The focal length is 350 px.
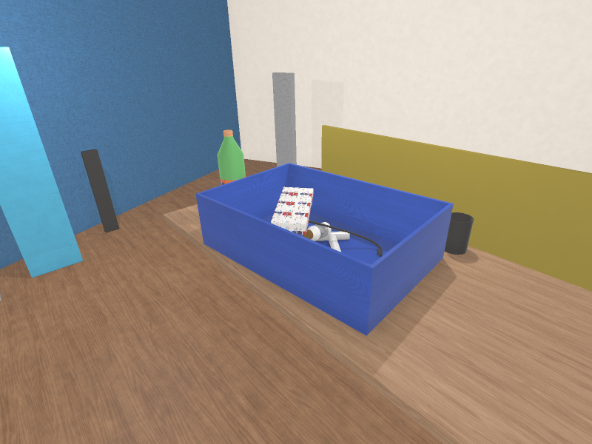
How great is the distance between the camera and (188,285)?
7.038 ft

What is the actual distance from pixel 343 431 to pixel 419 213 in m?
0.89

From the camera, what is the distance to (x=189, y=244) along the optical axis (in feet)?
8.54

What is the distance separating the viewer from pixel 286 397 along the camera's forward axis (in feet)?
4.71

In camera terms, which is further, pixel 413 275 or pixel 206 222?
pixel 206 222

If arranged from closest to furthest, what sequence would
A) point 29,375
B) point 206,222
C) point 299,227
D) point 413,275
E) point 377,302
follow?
point 377,302
point 413,275
point 299,227
point 206,222
point 29,375

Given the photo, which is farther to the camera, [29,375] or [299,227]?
[29,375]

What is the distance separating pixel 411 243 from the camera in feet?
2.53

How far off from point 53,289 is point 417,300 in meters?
2.23

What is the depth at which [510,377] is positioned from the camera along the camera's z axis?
63.0 cm

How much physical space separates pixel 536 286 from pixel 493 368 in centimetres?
33.6

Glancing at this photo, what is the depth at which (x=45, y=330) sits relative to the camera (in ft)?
5.97

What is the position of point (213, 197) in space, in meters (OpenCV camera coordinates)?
(-0.253, -0.074, 1.065)

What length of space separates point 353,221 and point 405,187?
429mm

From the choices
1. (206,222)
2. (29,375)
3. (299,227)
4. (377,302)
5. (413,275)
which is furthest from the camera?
(29,375)

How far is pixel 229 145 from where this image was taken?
1.14 metres

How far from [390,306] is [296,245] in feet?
0.83

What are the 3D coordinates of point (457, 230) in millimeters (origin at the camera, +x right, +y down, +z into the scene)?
(454, 24, 974)

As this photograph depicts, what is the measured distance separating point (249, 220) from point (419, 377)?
51.3 centimetres

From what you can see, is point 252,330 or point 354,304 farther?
point 252,330

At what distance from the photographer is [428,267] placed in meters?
0.91

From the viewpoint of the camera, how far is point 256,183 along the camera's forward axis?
118.1 centimetres

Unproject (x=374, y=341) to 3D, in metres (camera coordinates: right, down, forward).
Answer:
(0.162, 0.246, 0.714)
